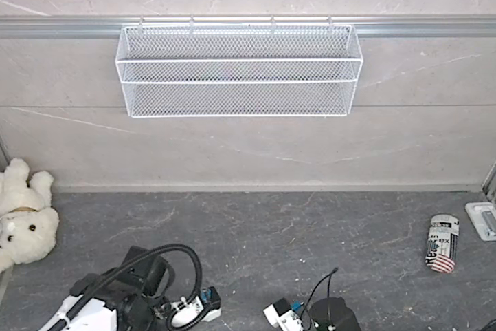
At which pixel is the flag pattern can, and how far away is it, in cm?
(442, 227), 111.1 cm
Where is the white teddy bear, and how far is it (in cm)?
(25, 219), 105.3 cm
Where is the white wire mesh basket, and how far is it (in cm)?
(313, 77), 95.5 cm
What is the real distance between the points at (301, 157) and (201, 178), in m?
0.251
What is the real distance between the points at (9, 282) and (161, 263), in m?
0.514
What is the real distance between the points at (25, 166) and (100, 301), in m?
0.650
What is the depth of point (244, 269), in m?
1.088
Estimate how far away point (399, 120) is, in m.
1.112
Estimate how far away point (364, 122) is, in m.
1.116
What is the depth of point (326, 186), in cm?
126.6
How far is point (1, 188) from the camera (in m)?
1.124
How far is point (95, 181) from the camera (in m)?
1.255
